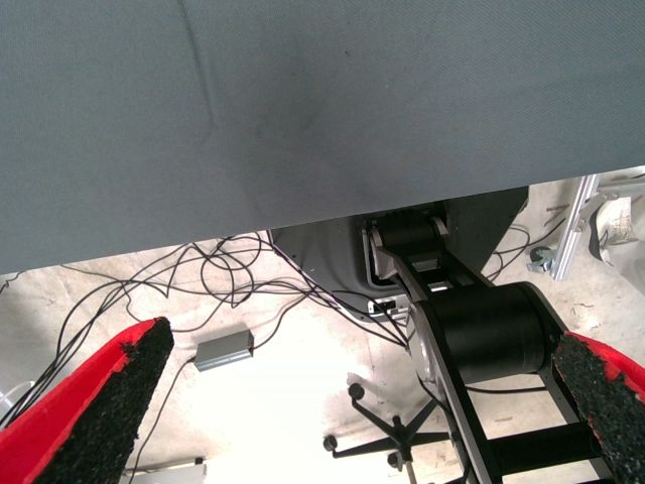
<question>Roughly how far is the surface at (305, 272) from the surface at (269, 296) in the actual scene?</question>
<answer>0.481 m</answer>
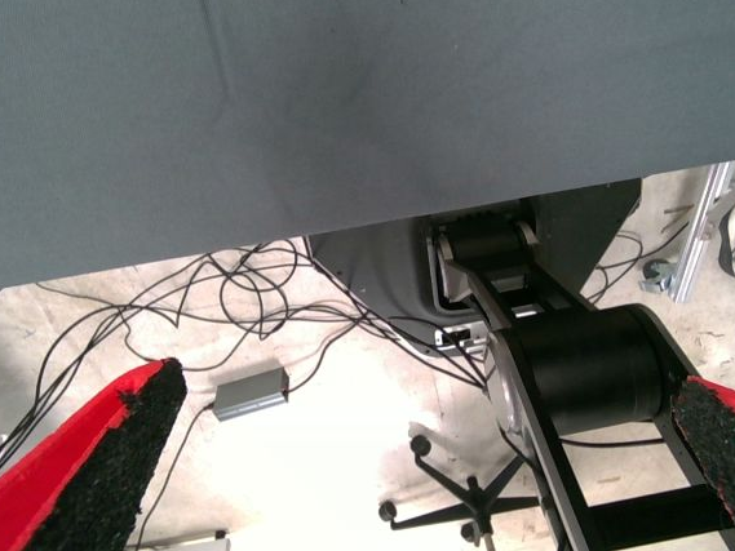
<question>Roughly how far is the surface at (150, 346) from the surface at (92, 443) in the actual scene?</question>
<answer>1.470 m</answer>
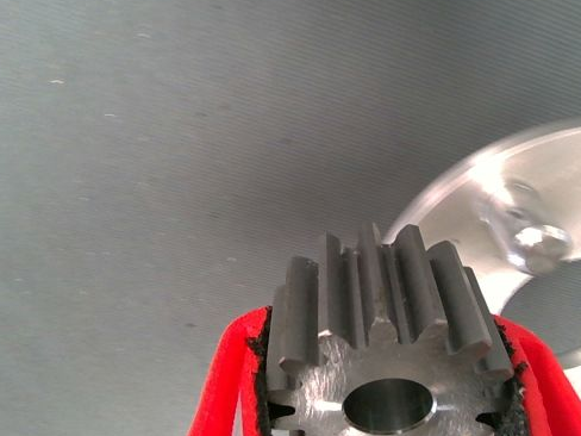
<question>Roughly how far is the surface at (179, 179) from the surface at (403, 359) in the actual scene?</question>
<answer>0.088 m</answer>
